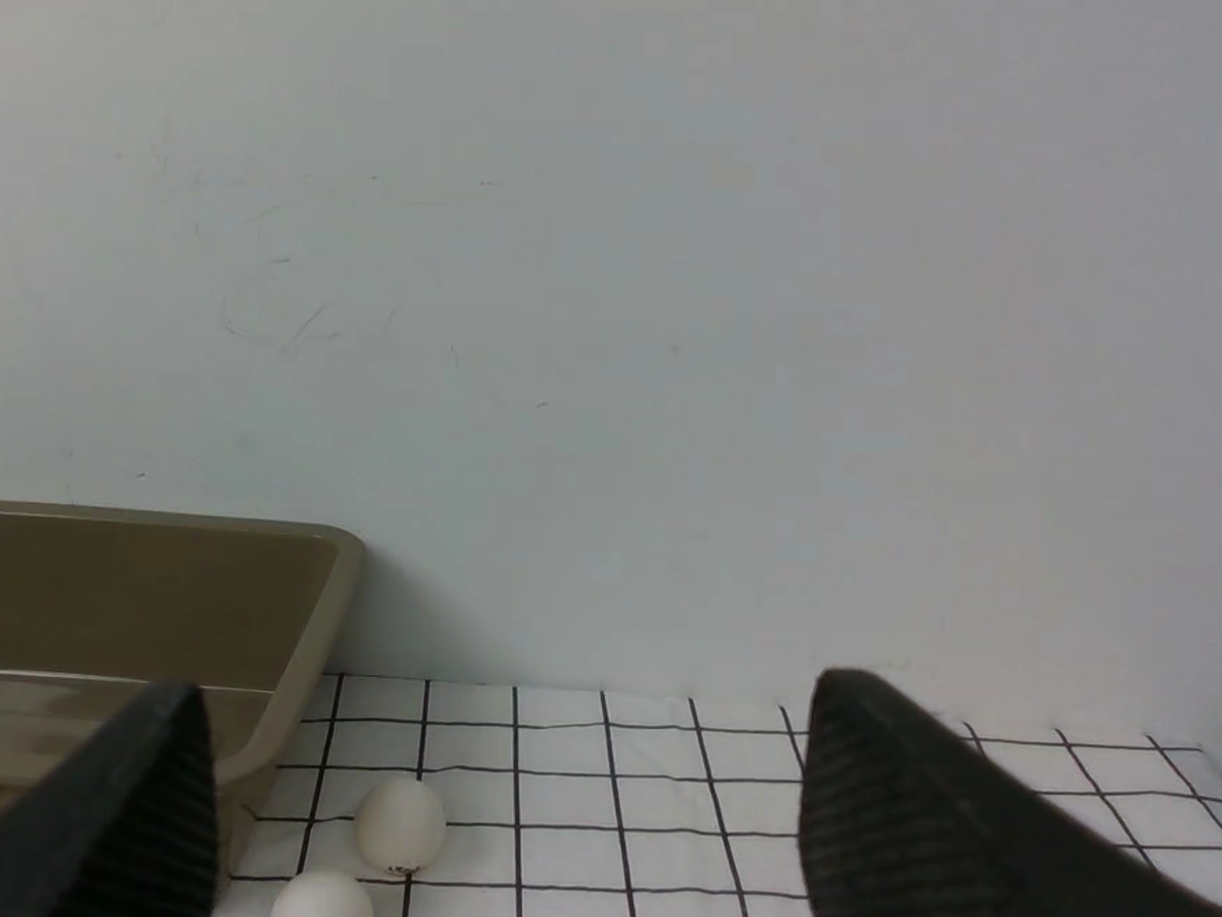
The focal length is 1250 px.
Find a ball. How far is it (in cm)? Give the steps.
Position in the image: (398, 825)
Edge pixels: (357, 811), (443, 839)
Size in the image = sqrt((443 - 357)^2 + (839 - 811)^2) = 90 px
Actual size ≈ 3.9 cm
Distance = focal length * actual size / size in the image = 1250 * 3.9 / 90 = 54.2 cm
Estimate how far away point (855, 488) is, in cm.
62.8
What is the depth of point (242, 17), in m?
0.574
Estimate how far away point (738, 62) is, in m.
0.558
